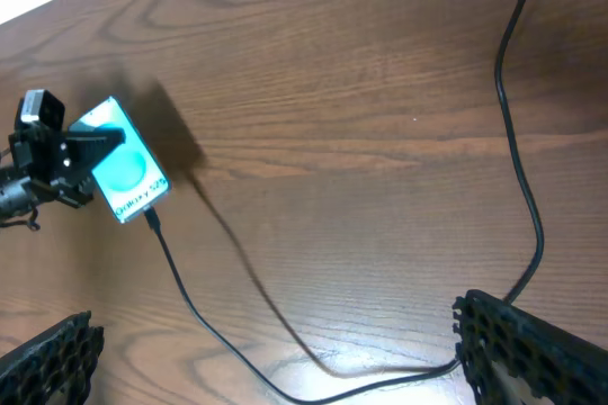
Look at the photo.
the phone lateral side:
left
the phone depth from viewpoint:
40.2 cm
